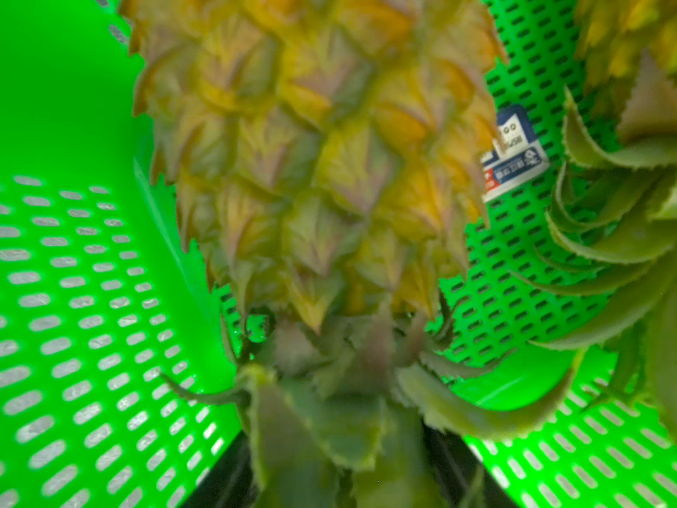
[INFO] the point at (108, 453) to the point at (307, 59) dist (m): 0.122
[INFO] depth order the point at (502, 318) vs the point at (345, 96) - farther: point at (502, 318)
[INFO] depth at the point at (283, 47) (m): 0.061
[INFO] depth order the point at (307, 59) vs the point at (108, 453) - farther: point at (108, 453)
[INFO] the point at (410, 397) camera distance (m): 0.067
